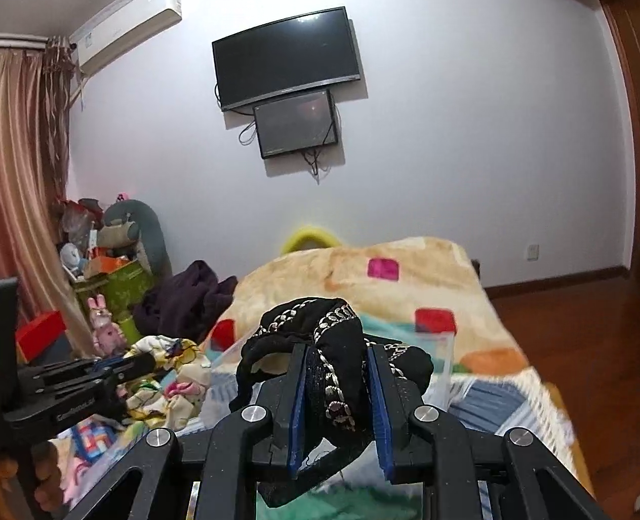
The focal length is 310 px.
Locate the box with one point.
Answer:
(438, 364)

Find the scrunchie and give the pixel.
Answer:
[334,365]

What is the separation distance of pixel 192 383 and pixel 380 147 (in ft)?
4.90

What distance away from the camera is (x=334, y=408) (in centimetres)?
10.7

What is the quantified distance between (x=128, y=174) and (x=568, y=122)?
271.0cm

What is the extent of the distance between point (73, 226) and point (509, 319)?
2.72 m

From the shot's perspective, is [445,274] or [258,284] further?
[258,284]

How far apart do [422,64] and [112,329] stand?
1861 millimetres

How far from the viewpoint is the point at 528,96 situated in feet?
4.15

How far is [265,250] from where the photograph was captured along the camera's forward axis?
69.18 inches

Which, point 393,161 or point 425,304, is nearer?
point 425,304

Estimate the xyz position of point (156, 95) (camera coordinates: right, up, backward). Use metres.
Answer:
(-1.000, 1.010, -1.532)

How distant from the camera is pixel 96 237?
158.6 centimetres

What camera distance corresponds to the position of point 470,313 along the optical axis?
2.022 feet

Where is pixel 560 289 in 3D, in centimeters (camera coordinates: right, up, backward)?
(152.4, -16.2, -155.4)

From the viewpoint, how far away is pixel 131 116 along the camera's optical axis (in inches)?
62.44

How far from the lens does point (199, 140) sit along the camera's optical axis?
1596mm

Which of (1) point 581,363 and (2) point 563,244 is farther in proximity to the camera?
(2) point 563,244

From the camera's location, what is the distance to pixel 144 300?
97.4 cm
